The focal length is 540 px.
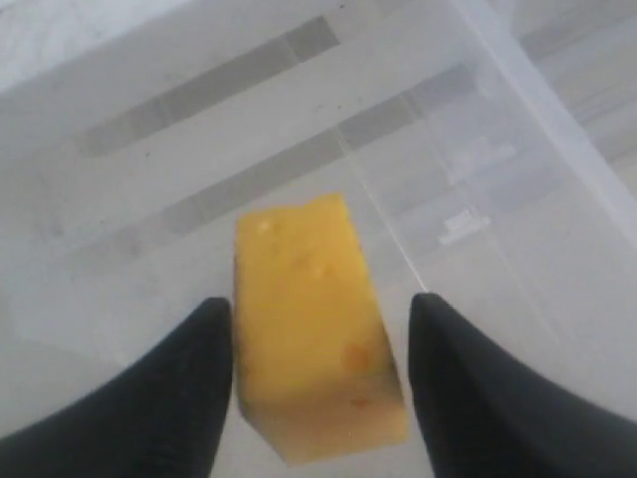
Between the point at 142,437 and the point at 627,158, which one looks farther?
the point at 627,158

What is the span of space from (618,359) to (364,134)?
19.2cm

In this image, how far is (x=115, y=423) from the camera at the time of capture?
6.9 centimetres

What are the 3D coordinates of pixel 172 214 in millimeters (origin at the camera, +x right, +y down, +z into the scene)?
(-52, -9, 194)

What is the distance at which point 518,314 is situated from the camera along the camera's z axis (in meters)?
0.301

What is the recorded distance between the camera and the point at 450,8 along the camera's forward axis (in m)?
0.151

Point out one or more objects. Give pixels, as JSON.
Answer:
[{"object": "yellow sponge", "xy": [312, 328]}]

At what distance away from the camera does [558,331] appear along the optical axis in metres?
0.294

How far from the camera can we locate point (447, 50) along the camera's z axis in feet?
0.547

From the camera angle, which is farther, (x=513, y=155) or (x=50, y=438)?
(x=513, y=155)

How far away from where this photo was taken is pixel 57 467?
57 mm

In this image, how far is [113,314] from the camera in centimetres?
24.4

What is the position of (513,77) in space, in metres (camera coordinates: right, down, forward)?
(0.071, -0.058, 0.195)

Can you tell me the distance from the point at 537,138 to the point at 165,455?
0.715 feet

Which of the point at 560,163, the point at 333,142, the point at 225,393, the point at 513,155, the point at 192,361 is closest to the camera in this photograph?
the point at 192,361

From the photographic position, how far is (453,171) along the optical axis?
0.241 metres

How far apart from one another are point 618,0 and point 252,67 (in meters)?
0.136
